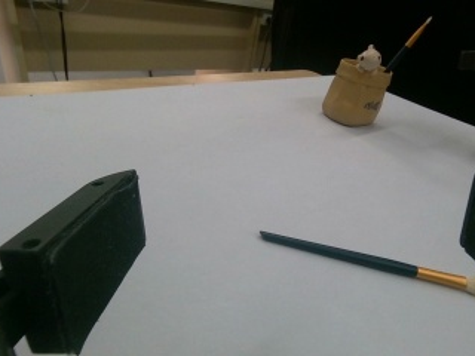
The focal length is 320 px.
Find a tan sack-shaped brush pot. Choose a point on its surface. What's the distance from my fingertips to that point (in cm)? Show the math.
Where the fingertips would meet: pixel (297, 183), depth ≈ 11.2 cm
Tan sack-shaped brush pot: pixel (352, 101), depth ≈ 43.1 cm
Ahead = object depth - fingertip depth = 43.1 - 11.2 = 31.9 cm
Right of the fingertips ≈ 10.3 cm
Down from the fingertips ≈ -10.5 cm
Distance = sqrt(ahead^2 + right^2 + down^2) = sqrt(31.9^2 + 10.3^2 + (-10.5)^2) = 35.1 cm
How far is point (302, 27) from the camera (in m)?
1.541
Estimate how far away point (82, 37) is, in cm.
136.9
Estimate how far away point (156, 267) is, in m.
0.185
